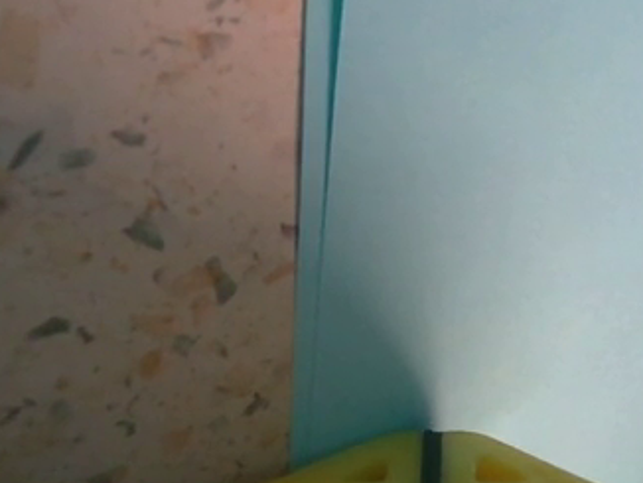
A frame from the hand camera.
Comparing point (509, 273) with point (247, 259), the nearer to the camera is point (247, 259).
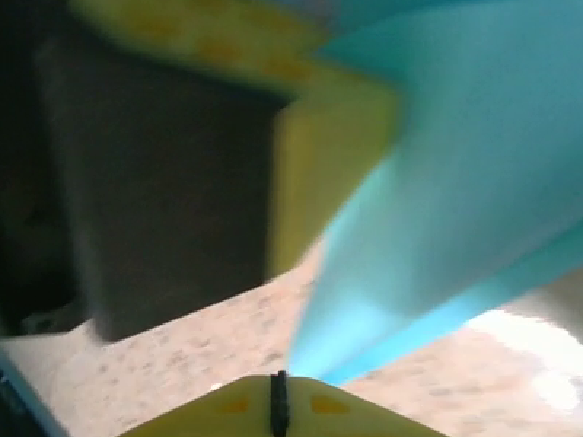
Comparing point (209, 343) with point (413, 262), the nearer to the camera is point (413, 262).
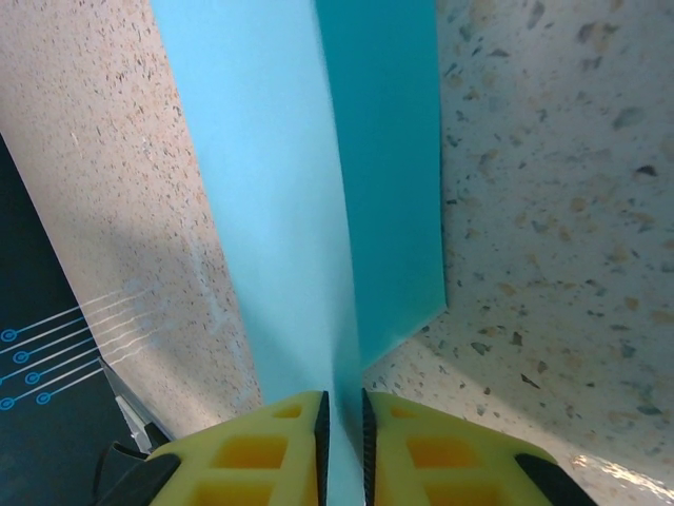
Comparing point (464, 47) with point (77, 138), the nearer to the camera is point (464, 47).
